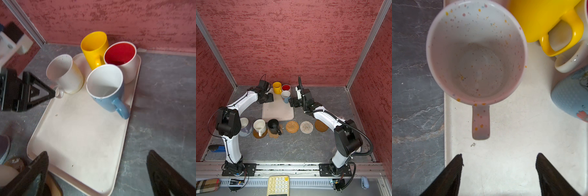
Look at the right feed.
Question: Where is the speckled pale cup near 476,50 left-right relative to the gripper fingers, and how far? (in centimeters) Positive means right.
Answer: -3.4

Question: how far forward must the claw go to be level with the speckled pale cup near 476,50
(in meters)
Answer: 0.133

